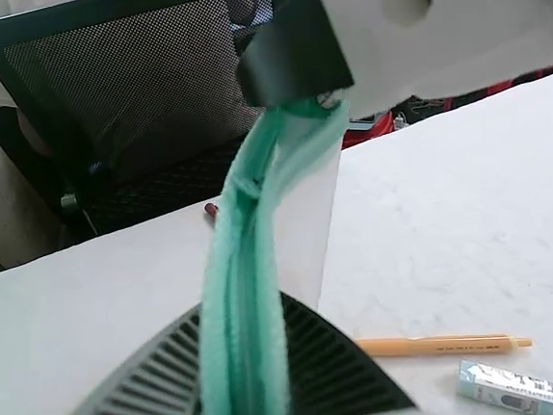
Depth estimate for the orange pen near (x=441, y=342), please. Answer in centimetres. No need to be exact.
about 28 cm

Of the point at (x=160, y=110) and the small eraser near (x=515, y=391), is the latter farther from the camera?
no

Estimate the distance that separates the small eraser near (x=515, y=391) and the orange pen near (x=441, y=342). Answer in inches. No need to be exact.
about 2 in

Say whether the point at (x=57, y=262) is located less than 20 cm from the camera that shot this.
no

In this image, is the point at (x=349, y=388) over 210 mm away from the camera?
no

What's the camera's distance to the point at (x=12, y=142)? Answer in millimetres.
about 1067 mm

